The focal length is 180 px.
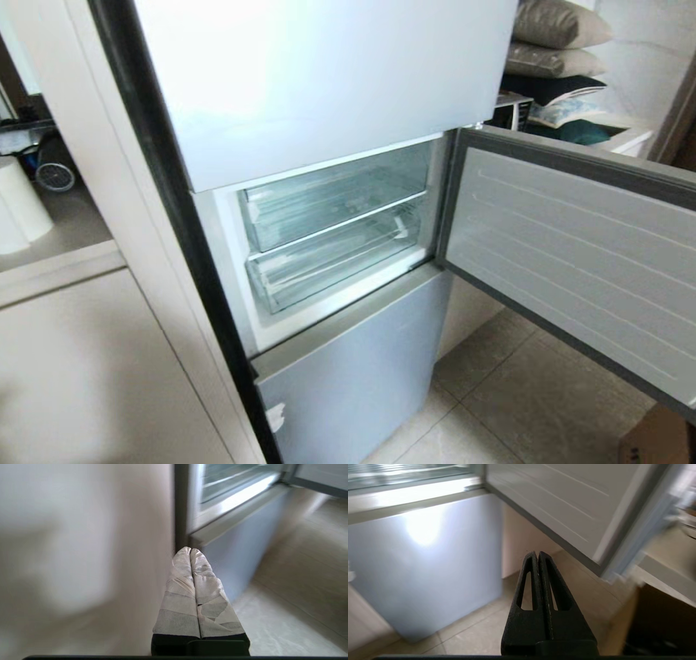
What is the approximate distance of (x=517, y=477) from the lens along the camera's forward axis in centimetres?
53.4

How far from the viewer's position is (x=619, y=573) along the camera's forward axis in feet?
1.274

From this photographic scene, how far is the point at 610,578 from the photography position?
398 mm

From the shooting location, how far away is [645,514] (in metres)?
0.294

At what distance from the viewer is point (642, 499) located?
0.289 metres

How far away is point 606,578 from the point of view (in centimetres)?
40.1

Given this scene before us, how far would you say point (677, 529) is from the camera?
0.508 m

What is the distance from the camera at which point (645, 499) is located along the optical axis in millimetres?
286
